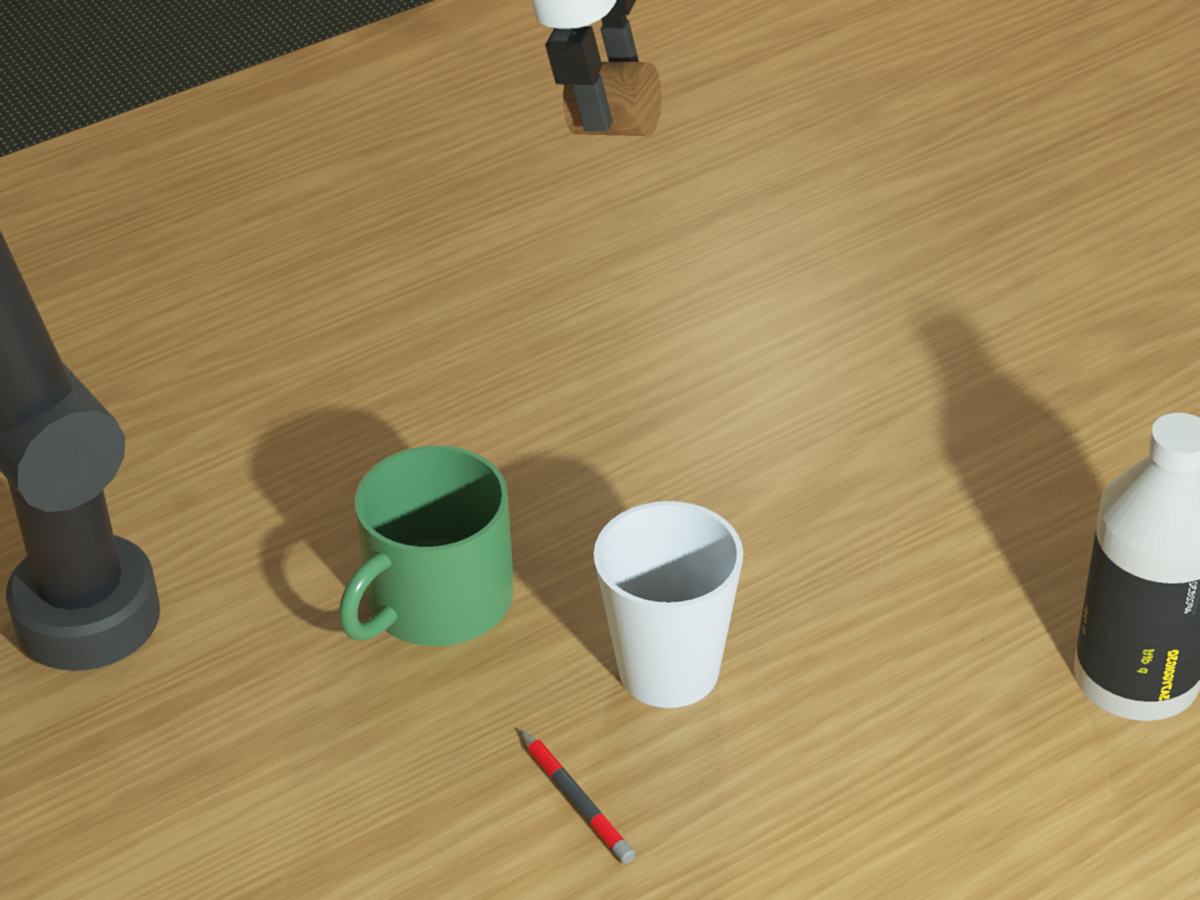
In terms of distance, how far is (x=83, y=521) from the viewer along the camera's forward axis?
1288mm

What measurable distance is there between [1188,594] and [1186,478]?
0.216 ft

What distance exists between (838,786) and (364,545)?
288 mm

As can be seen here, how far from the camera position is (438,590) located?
4.319ft

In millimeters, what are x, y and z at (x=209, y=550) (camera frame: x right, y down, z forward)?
(-227, 58, 1406)

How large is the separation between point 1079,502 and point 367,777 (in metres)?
0.45

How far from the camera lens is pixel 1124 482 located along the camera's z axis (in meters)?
1.23

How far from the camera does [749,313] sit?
1.55 m

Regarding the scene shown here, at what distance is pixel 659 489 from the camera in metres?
1.44

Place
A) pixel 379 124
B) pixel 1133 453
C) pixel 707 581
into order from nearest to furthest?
pixel 707 581 → pixel 1133 453 → pixel 379 124

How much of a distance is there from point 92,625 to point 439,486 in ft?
0.68

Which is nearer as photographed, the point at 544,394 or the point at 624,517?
the point at 624,517

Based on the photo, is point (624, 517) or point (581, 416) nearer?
point (624, 517)

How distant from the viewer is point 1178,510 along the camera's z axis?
120.6cm

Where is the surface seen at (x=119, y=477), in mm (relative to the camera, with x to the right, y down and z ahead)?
(-289, 17, 1453)

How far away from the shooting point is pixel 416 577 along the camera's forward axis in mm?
1310

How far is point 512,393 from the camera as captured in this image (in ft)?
4.93

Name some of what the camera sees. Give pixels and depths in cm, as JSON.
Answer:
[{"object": "cup", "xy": [668, 570], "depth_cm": 131.9}, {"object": "pen", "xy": [579, 799], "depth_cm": 125.4}]
